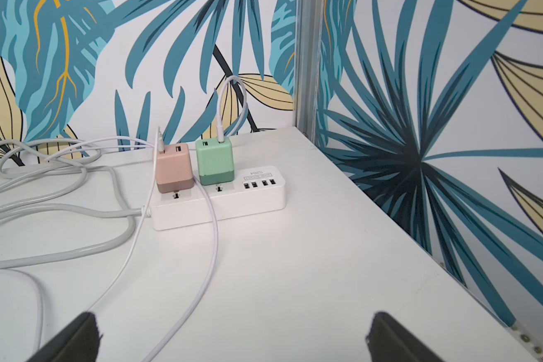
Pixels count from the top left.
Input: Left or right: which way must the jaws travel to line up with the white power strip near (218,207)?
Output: Left
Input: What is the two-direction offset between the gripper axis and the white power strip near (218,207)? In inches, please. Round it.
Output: Left by 1 inch; down by 4 inches
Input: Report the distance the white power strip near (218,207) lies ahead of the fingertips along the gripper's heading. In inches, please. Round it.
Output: Approx. 8 inches
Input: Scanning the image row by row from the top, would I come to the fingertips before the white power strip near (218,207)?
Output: No
